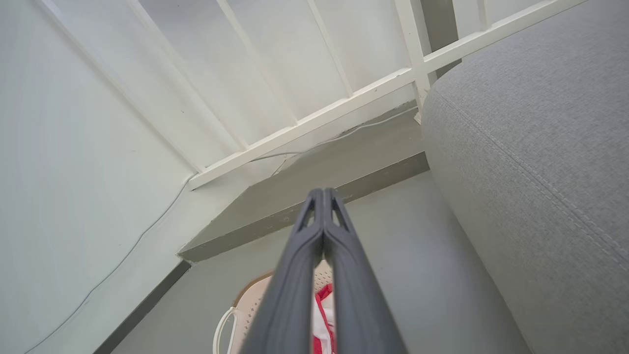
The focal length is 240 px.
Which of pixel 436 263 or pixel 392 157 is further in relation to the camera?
pixel 392 157

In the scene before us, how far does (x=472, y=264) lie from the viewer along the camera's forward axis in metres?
0.452

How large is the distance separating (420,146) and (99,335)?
3.890 feet

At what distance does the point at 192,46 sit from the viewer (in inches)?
32.79

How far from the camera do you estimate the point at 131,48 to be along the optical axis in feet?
2.291

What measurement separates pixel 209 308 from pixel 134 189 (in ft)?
1.463

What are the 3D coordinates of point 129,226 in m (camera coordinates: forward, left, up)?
(0.755, 0.601, -0.168)

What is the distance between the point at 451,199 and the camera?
16.25 inches

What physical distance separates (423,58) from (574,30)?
410 mm

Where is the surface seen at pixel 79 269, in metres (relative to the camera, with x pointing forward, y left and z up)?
(0.676, 0.708, -0.284)

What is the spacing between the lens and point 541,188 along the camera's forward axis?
200 millimetres

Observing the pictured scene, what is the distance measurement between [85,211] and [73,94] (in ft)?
1.099

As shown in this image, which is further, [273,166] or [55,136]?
[273,166]

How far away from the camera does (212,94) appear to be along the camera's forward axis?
0.912m

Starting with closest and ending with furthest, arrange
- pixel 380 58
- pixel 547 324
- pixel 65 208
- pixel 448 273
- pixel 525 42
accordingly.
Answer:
1. pixel 547 324
2. pixel 525 42
3. pixel 448 273
4. pixel 65 208
5. pixel 380 58

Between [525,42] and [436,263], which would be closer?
[525,42]

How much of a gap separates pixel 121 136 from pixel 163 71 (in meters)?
0.247

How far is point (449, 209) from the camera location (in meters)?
0.569

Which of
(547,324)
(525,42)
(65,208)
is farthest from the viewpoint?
(65,208)

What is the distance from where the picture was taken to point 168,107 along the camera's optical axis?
785 mm

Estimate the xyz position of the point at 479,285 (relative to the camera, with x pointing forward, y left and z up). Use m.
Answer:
(0.421, -0.298, -0.200)

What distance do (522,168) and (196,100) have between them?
0.912 meters

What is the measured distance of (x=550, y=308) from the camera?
0.190 m
